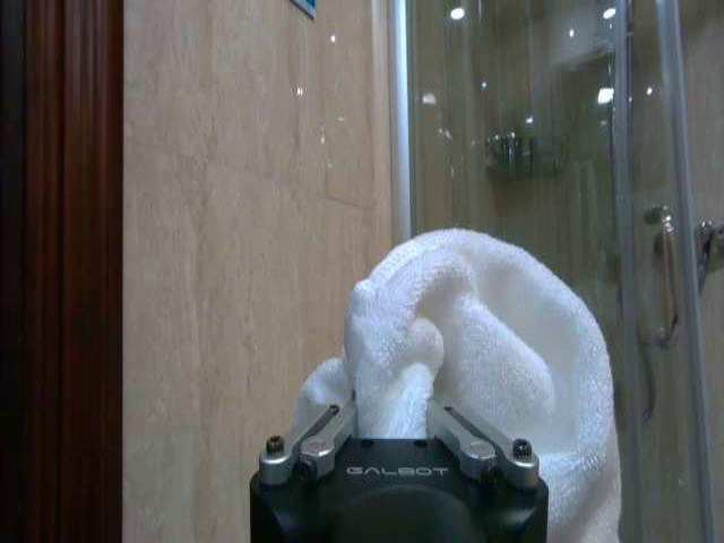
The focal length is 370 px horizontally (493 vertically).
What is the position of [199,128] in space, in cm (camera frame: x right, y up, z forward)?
(-18.9, 12.4, 41.1)

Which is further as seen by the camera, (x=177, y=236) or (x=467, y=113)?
(x=467, y=113)

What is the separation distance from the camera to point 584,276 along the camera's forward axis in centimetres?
56.2

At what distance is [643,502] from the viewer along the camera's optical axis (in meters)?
0.51

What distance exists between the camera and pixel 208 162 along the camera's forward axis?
41.8 cm

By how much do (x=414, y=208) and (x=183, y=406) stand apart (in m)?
0.49

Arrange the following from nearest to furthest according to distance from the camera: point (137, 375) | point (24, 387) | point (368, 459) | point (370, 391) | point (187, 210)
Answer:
point (368, 459)
point (370, 391)
point (24, 387)
point (137, 375)
point (187, 210)

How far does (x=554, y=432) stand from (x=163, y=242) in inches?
14.55

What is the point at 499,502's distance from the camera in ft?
0.36

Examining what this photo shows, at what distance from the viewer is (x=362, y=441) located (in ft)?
0.47

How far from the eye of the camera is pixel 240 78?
45.6 cm

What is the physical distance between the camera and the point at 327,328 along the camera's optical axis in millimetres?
561

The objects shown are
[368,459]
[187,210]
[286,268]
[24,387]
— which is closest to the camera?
[368,459]

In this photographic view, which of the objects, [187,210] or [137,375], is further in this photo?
[187,210]

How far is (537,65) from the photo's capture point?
0.61 metres

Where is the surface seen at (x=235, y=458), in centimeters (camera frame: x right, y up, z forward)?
(-15.4, -16.1, 42.8)

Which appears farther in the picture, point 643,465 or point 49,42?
point 643,465

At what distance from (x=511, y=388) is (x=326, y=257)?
421 millimetres

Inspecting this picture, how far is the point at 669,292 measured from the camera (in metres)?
0.51

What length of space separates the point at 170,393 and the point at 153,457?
0.05 metres

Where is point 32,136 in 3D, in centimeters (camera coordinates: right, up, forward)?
(-26.8, 8.4, 29.2)

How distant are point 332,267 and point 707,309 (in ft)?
3.64

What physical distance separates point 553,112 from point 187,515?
2.176ft
